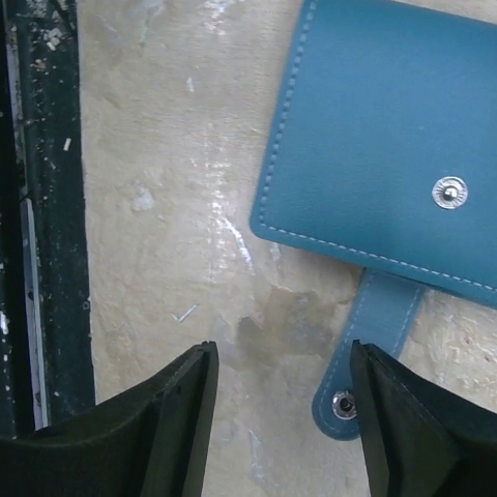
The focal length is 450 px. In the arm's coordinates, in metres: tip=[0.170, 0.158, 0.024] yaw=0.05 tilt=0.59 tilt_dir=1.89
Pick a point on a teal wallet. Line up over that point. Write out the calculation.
Teal wallet: at (478, 142)
Going straight down, the gripper lands at: (293, 340)
Error right in the image ≈ 0.054 m
Error up in the image ≈ 0.069 m
Image right, in the arm's axes = (cos(yaw), sin(yaw)) = (cos(0.05), sin(0.05)) = (0.999, 0.050)
Image up, in the arm's axes = (-sin(yaw), cos(yaw)) = (-0.050, 0.999)
Move = error right × image right + error up × image up = 0.054 × (0.999, 0.050) + 0.069 × (-0.050, 0.999) = (0.050, 0.072) m
New position = tip + move = (0.170, 0.158) + (0.050, 0.072) = (0.220, 0.230) m
Distance to move = √(0.050² + 0.072²) = 0.088 m
Lined up before moving (within 0.02 m)? 0.088 ≥ 0.02, so no
